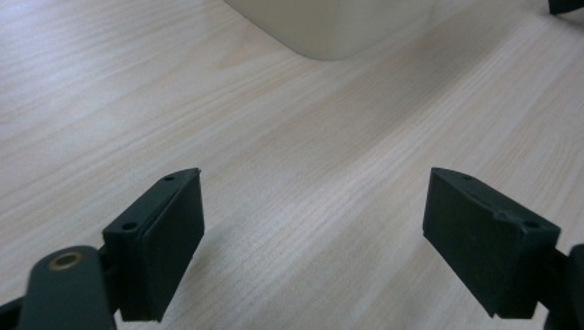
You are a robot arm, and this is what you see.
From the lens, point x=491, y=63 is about 7.6 inches away.
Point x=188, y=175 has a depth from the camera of 3.5 inches.
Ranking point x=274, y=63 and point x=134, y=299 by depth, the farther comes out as point x=274, y=63.
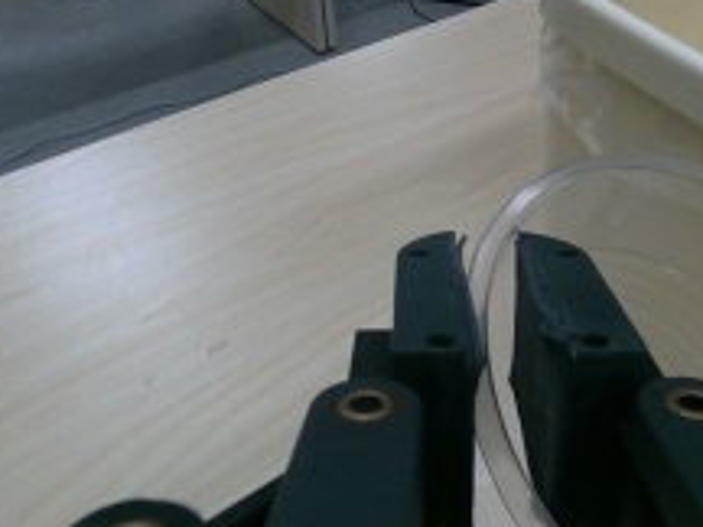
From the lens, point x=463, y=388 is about 3.1 inches away.
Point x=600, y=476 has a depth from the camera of 3.1 inches.
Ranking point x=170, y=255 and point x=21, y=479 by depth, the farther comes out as point x=170, y=255.
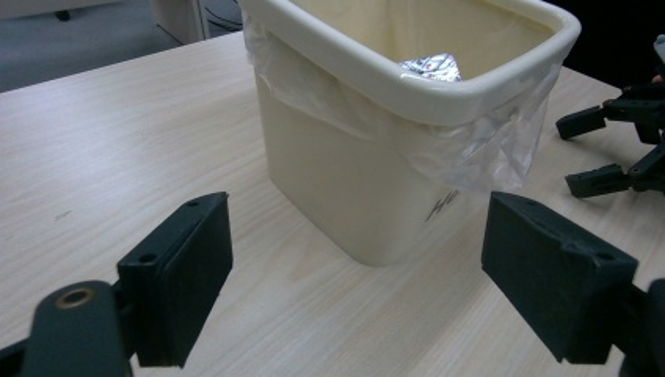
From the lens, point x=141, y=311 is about 2.6 inches away.
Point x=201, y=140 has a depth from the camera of 12.6 inches.
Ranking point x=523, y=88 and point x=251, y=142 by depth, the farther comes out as point x=251, y=142.
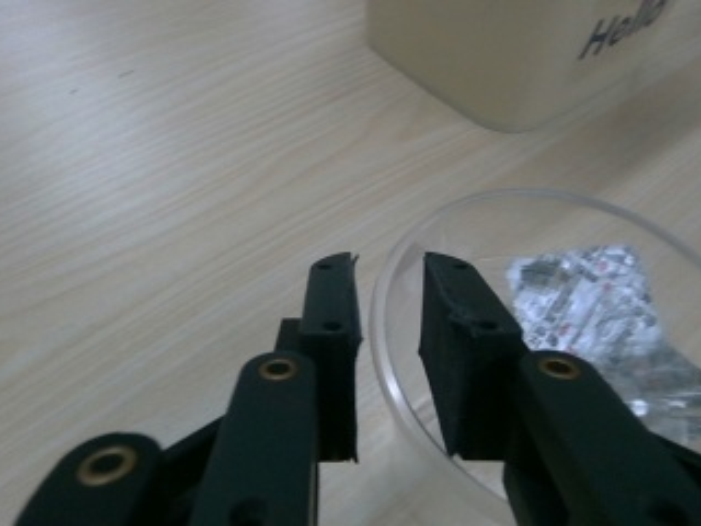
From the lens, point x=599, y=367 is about 6.8 inches away.
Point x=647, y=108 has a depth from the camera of 11.1 inches.
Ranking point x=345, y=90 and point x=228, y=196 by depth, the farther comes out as point x=345, y=90.
